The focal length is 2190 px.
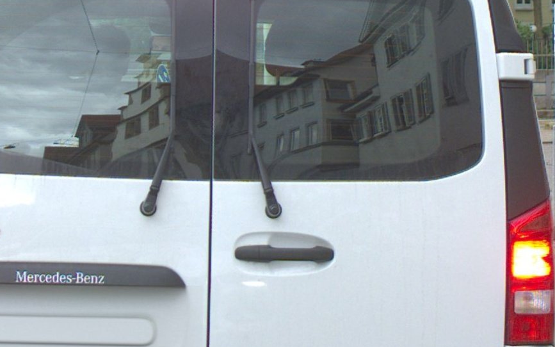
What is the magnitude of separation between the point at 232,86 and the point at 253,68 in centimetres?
8

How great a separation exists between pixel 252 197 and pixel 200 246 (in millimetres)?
176

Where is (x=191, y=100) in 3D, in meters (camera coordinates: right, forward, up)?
(-0.22, 5.49, 0.18)

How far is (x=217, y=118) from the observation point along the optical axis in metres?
5.40

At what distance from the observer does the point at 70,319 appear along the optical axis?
543cm

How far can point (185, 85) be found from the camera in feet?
17.6

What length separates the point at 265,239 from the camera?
544 cm

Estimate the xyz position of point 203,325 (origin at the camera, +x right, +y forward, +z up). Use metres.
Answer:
(-0.18, 5.46, -0.38)

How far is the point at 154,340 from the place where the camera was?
5.50 metres

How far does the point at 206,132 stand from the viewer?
18.0ft

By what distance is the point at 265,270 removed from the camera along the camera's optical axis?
542cm

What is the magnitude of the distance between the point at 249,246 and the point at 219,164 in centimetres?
22

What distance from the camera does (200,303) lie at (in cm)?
545

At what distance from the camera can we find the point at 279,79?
18.0ft

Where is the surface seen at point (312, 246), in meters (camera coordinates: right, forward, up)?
(0.09, 5.48, -0.18)

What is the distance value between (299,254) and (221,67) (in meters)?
0.50
